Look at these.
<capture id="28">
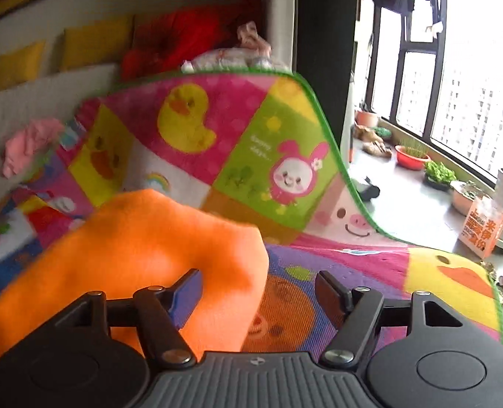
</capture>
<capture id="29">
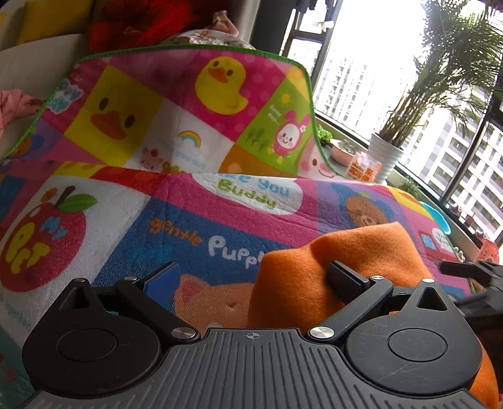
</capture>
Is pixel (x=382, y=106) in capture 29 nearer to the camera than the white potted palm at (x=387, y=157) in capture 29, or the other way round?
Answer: white potted palm at (x=387, y=157) in capture 29
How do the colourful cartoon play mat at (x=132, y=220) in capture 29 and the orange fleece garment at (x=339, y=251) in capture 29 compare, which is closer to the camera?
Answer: orange fleece garment
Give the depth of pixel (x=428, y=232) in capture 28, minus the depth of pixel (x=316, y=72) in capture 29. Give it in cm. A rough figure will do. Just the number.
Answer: -119
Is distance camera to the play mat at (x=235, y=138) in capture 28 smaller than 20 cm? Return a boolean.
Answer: False
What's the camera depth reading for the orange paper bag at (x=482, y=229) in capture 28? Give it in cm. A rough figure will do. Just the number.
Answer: 105
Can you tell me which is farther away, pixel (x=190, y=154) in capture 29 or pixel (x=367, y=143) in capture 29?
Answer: pixel (x=367, y=143) in capture 29
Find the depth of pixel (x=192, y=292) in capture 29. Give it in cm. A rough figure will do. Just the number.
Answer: 18
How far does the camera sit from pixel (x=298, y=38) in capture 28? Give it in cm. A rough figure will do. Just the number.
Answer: 84
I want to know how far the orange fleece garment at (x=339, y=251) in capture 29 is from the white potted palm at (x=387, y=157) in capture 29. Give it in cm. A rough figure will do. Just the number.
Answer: 180
